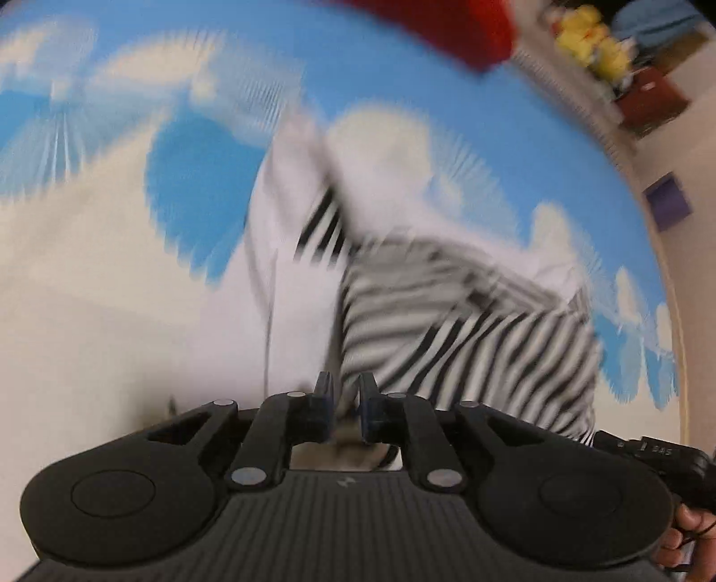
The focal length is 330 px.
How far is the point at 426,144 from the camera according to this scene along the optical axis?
37.4 centimetres

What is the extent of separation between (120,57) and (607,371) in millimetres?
791

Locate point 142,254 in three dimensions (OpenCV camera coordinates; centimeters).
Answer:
(-14.7, -3.1, 19.9)

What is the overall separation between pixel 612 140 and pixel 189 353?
5.357 ft

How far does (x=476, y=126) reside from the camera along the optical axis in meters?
0.45

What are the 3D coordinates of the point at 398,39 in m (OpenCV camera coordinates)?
(0.087, -0.477, 0.472)

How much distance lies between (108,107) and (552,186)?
66.7 cm

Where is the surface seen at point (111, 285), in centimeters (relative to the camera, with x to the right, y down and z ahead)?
(-16.3, -0.9, 18.4)

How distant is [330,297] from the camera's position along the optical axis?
0.24 m

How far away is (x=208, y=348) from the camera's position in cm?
20.0

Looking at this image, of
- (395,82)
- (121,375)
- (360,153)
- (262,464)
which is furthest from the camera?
(395,82)

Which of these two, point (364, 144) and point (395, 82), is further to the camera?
point (395, 82)

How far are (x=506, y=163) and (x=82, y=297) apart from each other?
1.806 ft

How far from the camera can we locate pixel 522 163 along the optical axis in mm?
479

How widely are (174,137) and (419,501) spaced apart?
305 millimetres

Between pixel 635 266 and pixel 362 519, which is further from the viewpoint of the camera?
pixel 635 266

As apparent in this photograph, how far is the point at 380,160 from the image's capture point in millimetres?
327

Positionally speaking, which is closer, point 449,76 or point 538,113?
point 449,76

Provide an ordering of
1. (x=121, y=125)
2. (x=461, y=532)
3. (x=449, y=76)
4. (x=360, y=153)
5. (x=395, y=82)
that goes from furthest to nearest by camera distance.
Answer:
(x=449, y=76) → (x=395, y=82) → (x=360, y=153) → (x=121, y=125) → (x=461, y=532)

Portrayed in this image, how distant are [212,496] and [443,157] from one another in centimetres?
41.7

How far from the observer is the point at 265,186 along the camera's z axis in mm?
240

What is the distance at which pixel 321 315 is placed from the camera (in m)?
0.23

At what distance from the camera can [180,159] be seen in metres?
0.23
